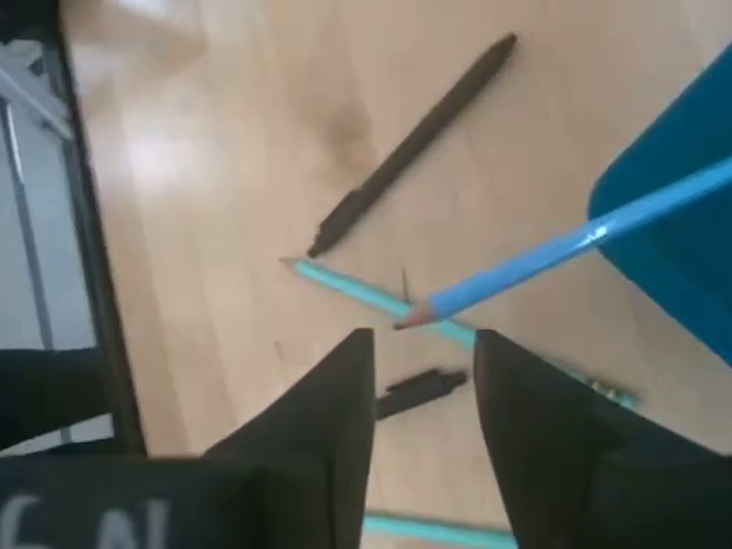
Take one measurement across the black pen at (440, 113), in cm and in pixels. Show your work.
Actual size ≈ 15.1 cm
Edges: (308, 254), (514, 36)
Apparent size = √((514 - 308)² + (254 - 36)²) = 300 px
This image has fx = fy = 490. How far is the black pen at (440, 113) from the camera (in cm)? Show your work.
Distance = focal length · actual size / apparent size = 490 · 15.1 / 300 = 24.7 cm
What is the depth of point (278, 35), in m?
0.288
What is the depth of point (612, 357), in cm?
20.8
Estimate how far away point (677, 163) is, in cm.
18.2
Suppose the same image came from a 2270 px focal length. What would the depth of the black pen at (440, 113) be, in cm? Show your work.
Distance = focal length · actual size / apparent size = 2270 · 15.1 / 300 = 114.3 cm
